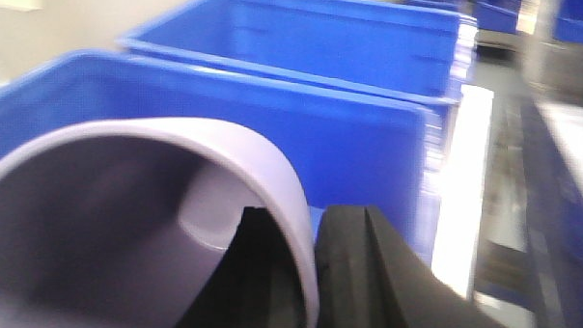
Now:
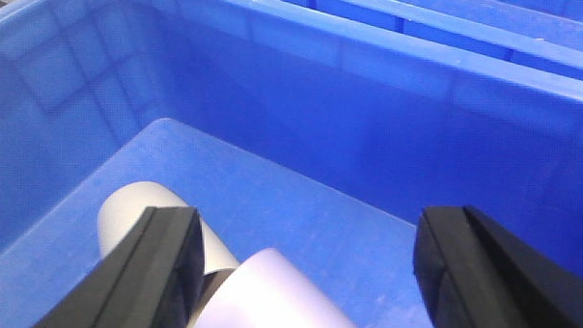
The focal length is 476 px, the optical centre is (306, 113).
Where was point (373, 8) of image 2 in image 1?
[252, 70]
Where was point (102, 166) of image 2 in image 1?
hidden
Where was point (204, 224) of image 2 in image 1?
hidden
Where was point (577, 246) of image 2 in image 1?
[371, 187]
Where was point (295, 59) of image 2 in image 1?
[210, 99]
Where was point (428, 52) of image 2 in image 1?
[282, 86]
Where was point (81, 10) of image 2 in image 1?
[66, 79]
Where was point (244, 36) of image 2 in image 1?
[178, 89]
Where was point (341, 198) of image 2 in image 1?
hidden
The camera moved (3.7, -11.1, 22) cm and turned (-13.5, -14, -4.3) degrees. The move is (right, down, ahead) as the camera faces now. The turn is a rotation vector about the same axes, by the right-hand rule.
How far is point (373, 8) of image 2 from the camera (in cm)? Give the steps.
Match in image 1: (252, 70)
Lens distortion: small
Without the rotation = (252, 70) rotated by (13.5, 14, 4.3) degrees = (378, -48)
Shift in y = -48 - 8 = -56 px
Pixels from centre = -48 - 113 = -161 px
Depth = (focal length * move down - pixels from centre * move ahead) / shift = (476 * (-11.1) - (-161) * 22) / (-56) = (-5283.6 - (-3542)) / (-56) = -1741.6 / (-56) = 31.1 cm
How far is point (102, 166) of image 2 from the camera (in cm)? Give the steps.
Match in image 1: hidden, so can't triangulate
Depth ~ 41.8 cm
